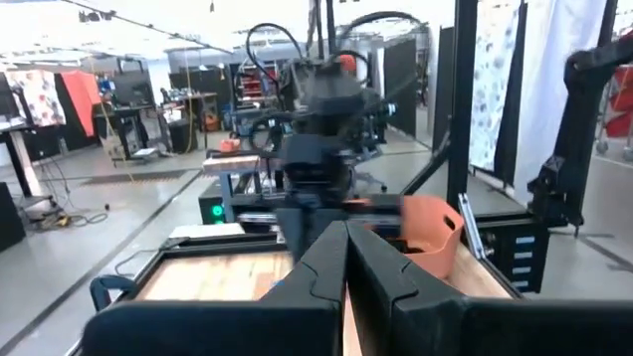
depth reading for the spot at pixel <21, 206>: 12 ft
nearer the camera, the spot at pixel <604, 181> or the spot at pixel <556, 29>: the spot at pixel <556, 29>
range to the spot at pixel <52, 32>: 15 ft
spatial distance the spot at pixel <420, 221> to the spot at pixel <52, 32>: 20 ft
Distance (the spot at pixel <61, 74>, the spot at pixel <21, 206>): 8 ft
estimated depth of the spot at pixel <61, 74>: 16 ft
the spot at pixel <211, 214> distance to camera: 8 ft
the spot at pixel <556, 29> / the spot at pixel <604, 181> distance: 6 ft
